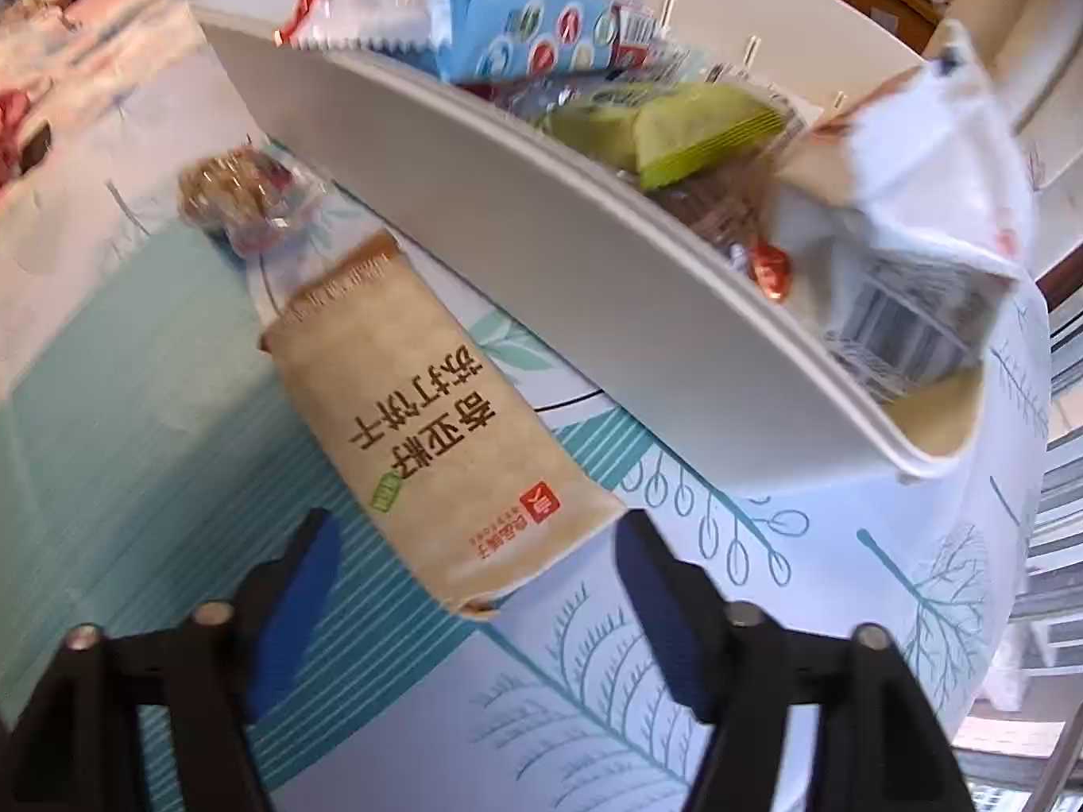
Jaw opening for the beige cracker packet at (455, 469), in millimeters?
61 millimeters
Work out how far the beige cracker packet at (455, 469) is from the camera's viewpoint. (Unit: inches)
5.8 inches
